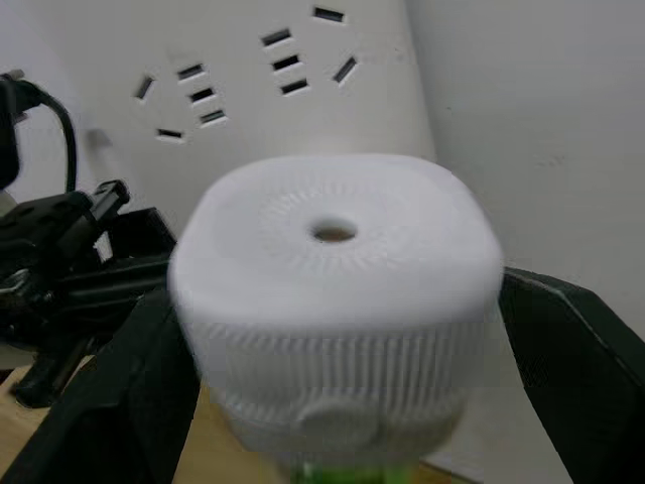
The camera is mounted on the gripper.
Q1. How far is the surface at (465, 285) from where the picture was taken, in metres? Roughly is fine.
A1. Close to 0.06 m.

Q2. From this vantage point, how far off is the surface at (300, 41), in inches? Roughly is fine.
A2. Maybe 4 in.

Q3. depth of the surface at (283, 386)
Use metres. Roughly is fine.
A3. 0.06 m from the camera.

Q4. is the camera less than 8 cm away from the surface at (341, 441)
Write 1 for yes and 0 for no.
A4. 1

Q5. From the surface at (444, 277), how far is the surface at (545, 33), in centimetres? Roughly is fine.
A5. They're about 10 cm apart.

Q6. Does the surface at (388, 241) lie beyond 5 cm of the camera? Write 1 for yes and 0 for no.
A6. 1

